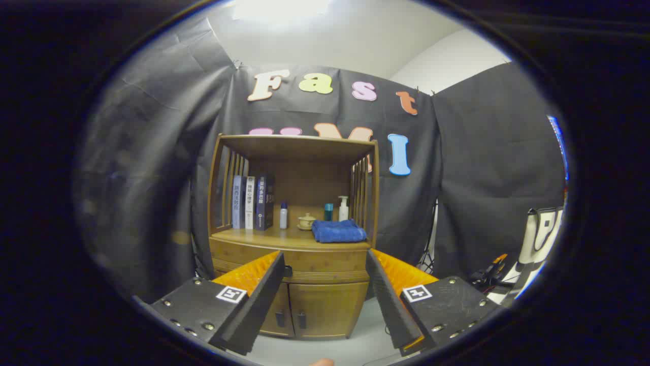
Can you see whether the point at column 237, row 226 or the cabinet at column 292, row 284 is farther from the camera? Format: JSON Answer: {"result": "point at column 237, row 226"}
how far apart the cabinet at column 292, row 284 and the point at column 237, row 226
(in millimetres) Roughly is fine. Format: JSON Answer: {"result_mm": 358}
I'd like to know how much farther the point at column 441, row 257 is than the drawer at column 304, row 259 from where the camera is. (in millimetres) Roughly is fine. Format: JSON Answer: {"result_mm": 466}
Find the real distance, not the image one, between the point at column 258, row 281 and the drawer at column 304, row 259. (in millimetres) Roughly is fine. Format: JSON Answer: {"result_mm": 382}
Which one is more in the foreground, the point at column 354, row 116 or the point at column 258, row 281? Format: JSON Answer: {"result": "point at column 258, row 281"}
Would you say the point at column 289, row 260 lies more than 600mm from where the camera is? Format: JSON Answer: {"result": false}
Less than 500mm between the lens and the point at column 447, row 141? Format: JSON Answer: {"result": false}
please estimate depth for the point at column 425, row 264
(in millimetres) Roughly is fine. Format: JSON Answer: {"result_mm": 1040}
